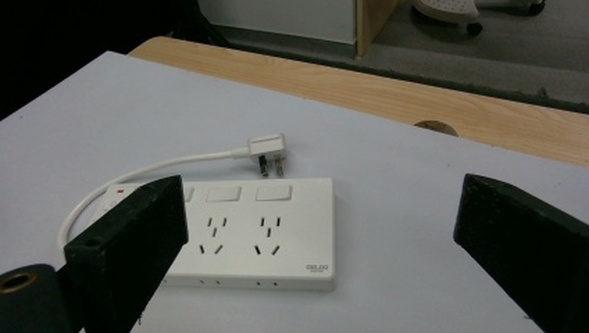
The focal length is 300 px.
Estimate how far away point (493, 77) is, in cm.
128.4
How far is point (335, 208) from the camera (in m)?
0.262
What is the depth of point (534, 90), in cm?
119.3
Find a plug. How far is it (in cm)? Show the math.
Location: (267, 146)
Opposite edges: (252, 156), (285, 154)
Size in the image = √((285 − 252)² + (156 − 154)²) = 33 px
Physical size ≈ 3.1 cm
Distance = focal length × physical size ÷ size in the image = 300 × 3.1 ÷ 33 = 28.2 cm
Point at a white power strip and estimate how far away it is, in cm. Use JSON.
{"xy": [260, 246], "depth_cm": 22.3}
